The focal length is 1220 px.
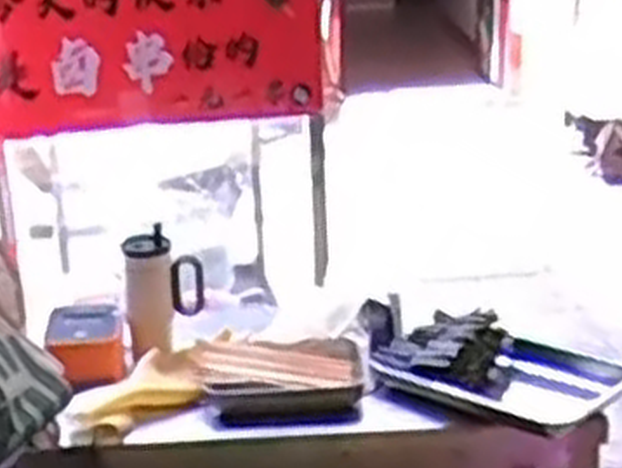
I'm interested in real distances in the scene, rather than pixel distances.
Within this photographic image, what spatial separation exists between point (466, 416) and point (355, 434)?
17.7 centimetres

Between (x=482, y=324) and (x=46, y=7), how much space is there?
1091 mm

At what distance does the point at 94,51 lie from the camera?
8.103 feet

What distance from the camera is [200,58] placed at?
8.294 feet

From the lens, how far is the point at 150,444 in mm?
1833

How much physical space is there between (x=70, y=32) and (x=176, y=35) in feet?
0.701

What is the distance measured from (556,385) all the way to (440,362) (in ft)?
0.691

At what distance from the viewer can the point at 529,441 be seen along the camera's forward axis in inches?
73.01

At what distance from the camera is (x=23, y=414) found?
133.5cm

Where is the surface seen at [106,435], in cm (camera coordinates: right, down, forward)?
(-30.4, 30.0, 180.3)

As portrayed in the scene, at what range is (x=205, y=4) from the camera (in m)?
2.450

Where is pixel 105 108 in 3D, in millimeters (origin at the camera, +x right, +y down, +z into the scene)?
(-427, -260, 2524)

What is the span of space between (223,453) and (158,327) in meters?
0.276

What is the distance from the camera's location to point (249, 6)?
97.42 inches

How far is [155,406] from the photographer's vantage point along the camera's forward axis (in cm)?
184.2

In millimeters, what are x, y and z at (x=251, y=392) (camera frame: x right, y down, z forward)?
(-93, 246, 1894)

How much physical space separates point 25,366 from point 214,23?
4.069ft

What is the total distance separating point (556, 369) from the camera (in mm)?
1997
